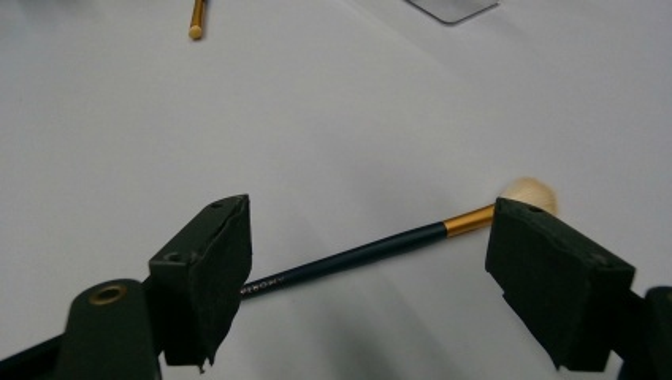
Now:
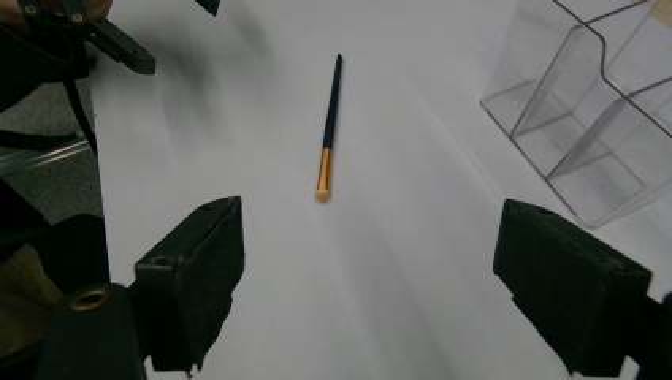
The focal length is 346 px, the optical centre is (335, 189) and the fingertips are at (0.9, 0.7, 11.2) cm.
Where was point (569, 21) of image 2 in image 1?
out of view
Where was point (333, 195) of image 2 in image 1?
[208, 35]
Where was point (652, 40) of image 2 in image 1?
out of view
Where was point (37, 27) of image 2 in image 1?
out of view
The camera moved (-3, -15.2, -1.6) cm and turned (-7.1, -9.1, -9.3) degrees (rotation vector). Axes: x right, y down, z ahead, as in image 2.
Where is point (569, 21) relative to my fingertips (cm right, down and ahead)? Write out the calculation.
In image 1: out of view, so can't triangulate
Estimated depth ≈ 17.6 cm
Right of the camera ≈ 12.0 cm
Down from the camera ≈ -8.7 cm
From the fingertips = (right, down, depth) − fingertips = (12.0, -8.7, 17.6) − (0.9, 0.7, 11.2) = (11.1, -9.4, 6.4) cm
Between the fingers? no
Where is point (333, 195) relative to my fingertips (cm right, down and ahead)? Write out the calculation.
In image 1: (208, 35)
Lens distortion: small
Corrected for the turn = (208, 35) rotated by (7.1, 9.1, 9.3) degrees = (291, -27)
Disparity in y = -27 − 195 = -222 px
Pixels from centre = -27 − 189 = -216 px
Depth = (focal length × move down − pixels from centre × move ahead) ÷ disparity = (346 × (-15.2) − (-216) × (-1.6)) ÷ (-222) = (-5259.2 − 345.6) ÷ (-222) = -5604.8 ÷ (-222) = 25.2 cm
Right of the camera = (x − centre x) × depth ÷ focal length = (333 − 335) × 25.2 ÷ 346 = -0.1 cm
Down from the camera = (y − centre y) × depth ÷ focal length = (195 − 189) × 25.2 ÷ 346 = 0.4 cm
From the fingertips = (right, down, depth) − fingertips = (-0.1, 0.4, 25.2) − (0.9, 0.7, 11.2) = (-1.0, -0.3, 14.0) cm
Between the fingers? no
